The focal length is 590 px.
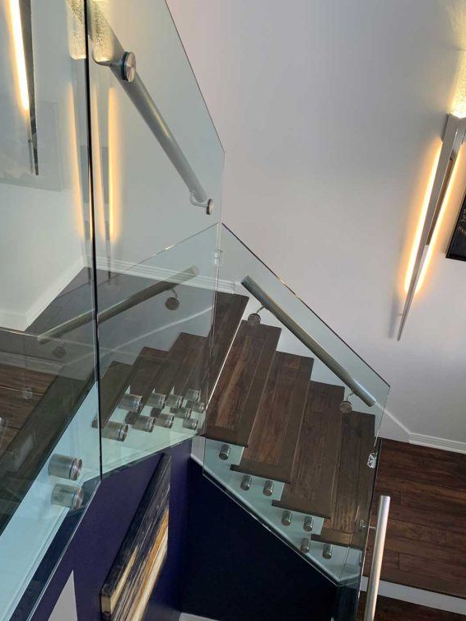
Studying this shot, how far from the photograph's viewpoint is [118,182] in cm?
163

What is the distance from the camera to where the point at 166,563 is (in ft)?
12.7

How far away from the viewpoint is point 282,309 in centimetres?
334

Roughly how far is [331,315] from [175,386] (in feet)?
8.16

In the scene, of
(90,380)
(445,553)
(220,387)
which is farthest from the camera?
(445,553)

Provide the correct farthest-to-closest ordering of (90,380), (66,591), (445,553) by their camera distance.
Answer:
1. (445,553)
2. (66,591)
3. (90,380)

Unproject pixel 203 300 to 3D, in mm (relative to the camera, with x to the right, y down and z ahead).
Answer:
(-129, -45, 2640)

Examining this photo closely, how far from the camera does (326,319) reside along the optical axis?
15.1ft

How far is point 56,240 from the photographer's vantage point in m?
1.66

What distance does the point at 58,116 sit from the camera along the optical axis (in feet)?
4.91

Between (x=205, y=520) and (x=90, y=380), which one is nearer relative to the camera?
(x=90, y=380)

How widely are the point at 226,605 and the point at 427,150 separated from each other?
3623 mm

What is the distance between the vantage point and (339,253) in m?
4.31

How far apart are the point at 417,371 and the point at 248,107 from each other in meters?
2.37

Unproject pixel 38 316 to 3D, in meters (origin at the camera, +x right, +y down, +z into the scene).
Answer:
(-0.50, 0.02, 1.53)

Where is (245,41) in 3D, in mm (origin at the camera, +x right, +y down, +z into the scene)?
(83, -1712, 3781)

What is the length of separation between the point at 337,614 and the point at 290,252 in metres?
2.47

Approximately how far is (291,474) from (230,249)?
1.33 metres

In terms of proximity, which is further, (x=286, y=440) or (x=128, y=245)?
(x=286, y=440)

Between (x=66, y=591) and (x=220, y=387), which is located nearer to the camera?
(x=66, y=591)

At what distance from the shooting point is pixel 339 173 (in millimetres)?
4048

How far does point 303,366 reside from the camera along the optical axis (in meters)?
3.56

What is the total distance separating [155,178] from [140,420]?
0.78 metres
